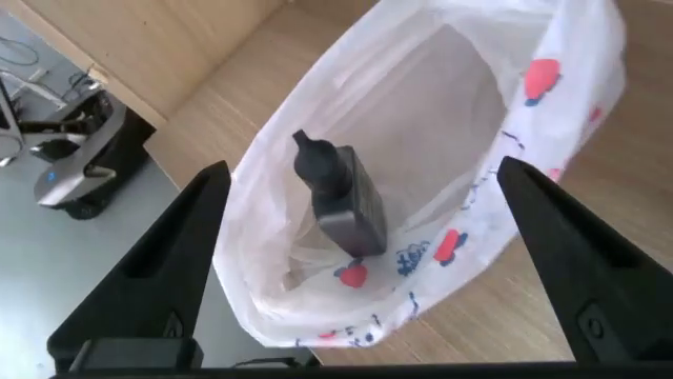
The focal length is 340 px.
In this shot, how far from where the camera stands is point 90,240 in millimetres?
1454

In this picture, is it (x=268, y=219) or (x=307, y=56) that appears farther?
(x=307, y=56)

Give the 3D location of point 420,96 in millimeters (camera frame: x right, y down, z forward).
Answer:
(89, -96, 356)

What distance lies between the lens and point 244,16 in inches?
21.01

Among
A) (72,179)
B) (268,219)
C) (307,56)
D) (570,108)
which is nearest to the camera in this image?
(570,108)

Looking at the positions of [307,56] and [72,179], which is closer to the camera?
[307,56]

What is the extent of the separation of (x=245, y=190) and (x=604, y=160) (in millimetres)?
311

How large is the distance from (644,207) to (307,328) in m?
0.281

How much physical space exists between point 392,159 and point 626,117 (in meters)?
0.212

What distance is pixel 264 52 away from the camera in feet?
1.731

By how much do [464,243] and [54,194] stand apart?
1.674m

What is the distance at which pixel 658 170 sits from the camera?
10.95 inches

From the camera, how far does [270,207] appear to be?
311mm

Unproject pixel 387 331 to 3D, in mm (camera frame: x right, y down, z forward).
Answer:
(39, 104, 249)

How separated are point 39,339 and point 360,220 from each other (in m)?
1.629

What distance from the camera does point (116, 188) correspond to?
4.994 ft

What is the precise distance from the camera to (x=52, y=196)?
1380 mm

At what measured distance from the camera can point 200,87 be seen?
21.25 inches

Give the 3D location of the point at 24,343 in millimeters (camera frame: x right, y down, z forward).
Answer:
(-1181, 594, 1302)

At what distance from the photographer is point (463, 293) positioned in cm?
28.2

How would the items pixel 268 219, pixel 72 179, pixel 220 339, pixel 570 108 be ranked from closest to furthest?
pixel 570 108 → pixel 268 219 → pixel 220 339 → pixel 72 179

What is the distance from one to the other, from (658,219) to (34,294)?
6.330 ft
